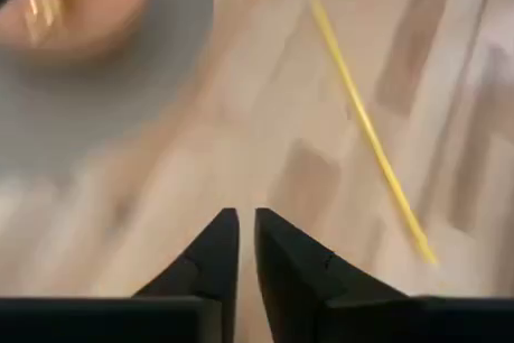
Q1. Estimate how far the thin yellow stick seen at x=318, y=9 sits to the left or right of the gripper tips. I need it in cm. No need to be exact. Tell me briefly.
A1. Close to 9 centimetres to the right.

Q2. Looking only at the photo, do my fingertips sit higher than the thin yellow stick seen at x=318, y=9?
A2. No.

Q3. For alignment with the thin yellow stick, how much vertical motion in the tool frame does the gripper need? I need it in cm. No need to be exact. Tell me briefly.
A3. 8 centimetres up in the wrist view.

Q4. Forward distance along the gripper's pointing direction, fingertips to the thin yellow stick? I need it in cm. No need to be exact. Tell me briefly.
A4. Still 29 centimetres.

